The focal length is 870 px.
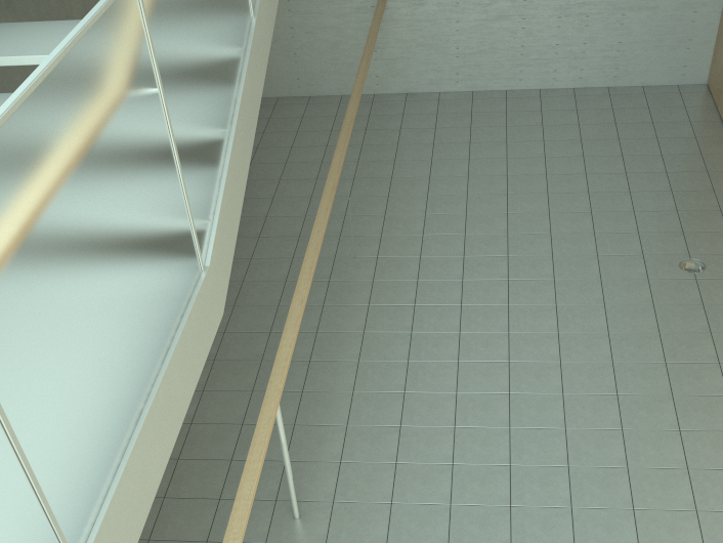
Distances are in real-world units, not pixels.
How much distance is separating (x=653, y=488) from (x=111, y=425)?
315 centimetres

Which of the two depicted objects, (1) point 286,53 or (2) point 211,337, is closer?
(2) point 211,337

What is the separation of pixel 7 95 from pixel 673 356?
399 cm

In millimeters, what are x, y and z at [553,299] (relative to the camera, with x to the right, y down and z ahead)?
(1323, 194, 6206)

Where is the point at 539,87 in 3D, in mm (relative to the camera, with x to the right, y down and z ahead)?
(1724, -1688, 9334)

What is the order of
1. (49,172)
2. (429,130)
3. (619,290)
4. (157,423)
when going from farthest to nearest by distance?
1. (429,130)
2. (619,290)
3. (157,423)
4. (49,172)

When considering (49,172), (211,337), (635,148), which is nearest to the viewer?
(49,172)

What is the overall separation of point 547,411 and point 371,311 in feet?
5.16

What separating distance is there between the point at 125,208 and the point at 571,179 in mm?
5478

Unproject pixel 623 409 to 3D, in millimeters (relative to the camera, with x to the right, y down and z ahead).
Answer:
(1554, 789, 5154)

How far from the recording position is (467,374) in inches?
219

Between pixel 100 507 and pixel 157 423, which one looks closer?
pixel 100 507

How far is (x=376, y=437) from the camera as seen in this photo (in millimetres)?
5096

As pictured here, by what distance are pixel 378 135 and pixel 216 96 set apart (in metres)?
4.93

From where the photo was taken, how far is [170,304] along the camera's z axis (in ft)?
10.3

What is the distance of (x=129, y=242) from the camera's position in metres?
2.82

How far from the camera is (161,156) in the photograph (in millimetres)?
3166

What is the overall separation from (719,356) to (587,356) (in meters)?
0.81

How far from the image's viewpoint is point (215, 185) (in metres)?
3.78

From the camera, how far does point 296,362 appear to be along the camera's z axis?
580 cm

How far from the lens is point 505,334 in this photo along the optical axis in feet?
19.3

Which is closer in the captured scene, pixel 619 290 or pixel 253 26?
pixel 253 26

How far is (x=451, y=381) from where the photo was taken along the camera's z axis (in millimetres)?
5505
